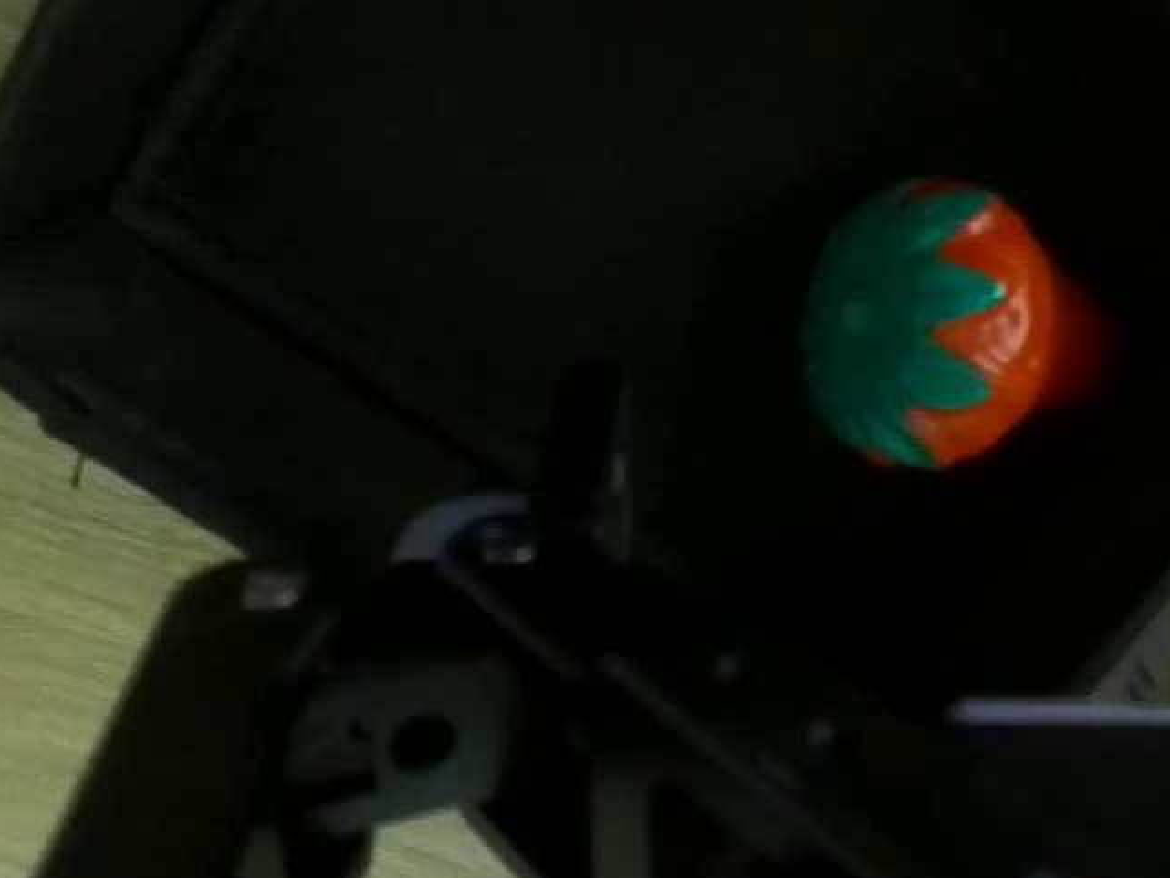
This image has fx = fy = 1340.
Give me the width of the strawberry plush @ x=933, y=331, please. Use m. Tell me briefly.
To fit around the strawberry plush @ x=933, y=331, the fingers should spread 0.05 m.

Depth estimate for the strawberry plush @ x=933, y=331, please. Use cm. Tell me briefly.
The strawberry plush @ x=933, y=331 appears at a camera distance of 20 cm.

